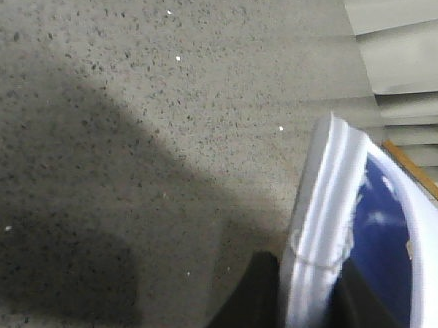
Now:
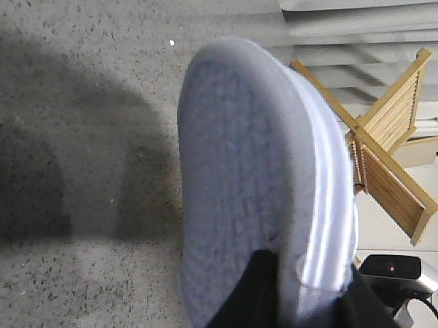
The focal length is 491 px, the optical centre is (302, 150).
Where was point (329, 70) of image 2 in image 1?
[421, 149]
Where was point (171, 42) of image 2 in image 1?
[280, 128]
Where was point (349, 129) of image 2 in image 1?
out of view
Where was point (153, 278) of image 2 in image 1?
out of view
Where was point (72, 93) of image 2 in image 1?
[205, 174]
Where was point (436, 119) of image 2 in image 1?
out of view
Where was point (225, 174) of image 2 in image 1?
hidden
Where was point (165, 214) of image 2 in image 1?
hidden
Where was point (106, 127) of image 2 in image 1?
[228, 203]
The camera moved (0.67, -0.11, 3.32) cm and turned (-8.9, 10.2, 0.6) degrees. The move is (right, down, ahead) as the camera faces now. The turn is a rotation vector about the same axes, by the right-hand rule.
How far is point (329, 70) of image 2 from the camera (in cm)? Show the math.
Same point in image 1: (421, 149)
Lens distortion: small
With the camera's turn undone = (421, 149) rotated by (8.9, -10.2, -0.6) degrees = (332, 72)
Disparity in x = 332 - 329 = 3 px, too small to triangulate
Estimated depth ~ 118.1 cm
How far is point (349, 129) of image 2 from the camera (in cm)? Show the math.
Same point in image 1: out of view, so can't triangulate
Estimated depth ~ 95.3 cm
